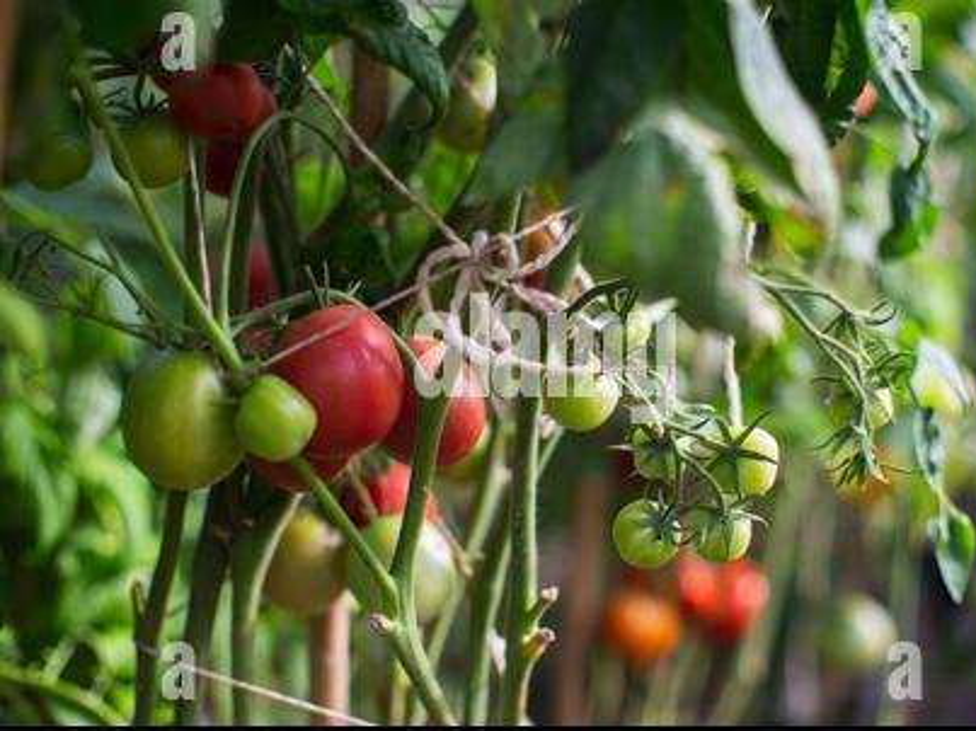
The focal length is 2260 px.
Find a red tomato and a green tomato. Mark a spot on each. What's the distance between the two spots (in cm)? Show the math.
Red tomato: pixel (345, 376), depth ≈ 84.2 cm
Green tomato: pixel (180, 422), depth ≈ 82.2 cm
Offset across the image ≈ 6.0 cm
Depth offset = 84.2 − 82.2 = 2.0 cm
Total distance = √(offset across the image² + depth offset²) = √(6.0² + 2.0²) = 6.3 cm
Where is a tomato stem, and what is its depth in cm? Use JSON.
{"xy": [158, 608], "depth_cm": 98.6}
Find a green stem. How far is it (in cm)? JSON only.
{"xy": [521, 562], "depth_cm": 95.8}
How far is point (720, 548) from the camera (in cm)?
86.8
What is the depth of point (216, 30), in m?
0.878
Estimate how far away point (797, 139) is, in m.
0.668
